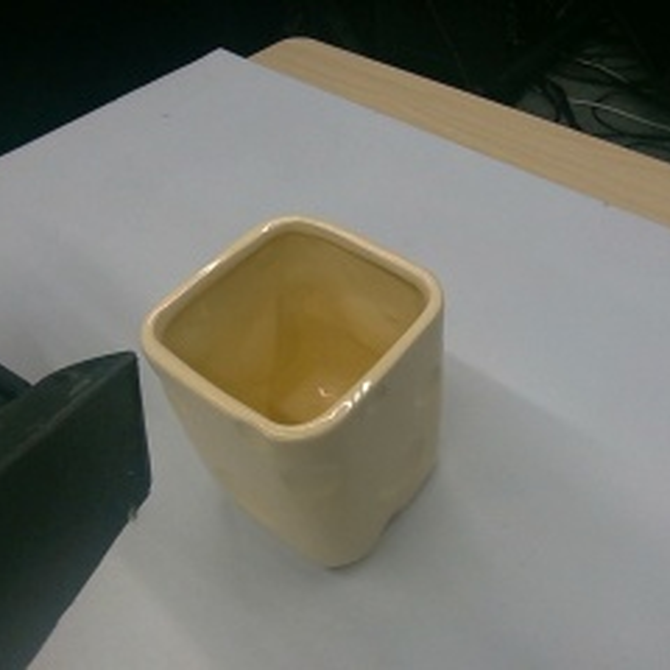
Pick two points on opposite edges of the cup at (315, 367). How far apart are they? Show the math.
Actual size: about 12.2 cm
Edges: (220, 258), (420, 487)
Apparent size = sqrt((420 - 220)^2 + (487 - 258)^2) = 304 px
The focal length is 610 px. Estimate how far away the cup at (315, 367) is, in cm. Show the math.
Distance = focal length * actual size / apparent size = 610 * 12.2 / 304 = 24.5 cm
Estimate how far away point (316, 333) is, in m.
0.265
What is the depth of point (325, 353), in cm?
27.4
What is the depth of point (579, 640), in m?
0.228
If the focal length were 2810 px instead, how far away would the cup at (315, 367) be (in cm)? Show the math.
Distance = focal length * actual size / apparent size = 2810 * 12.2 / 304 = 112.8 cm
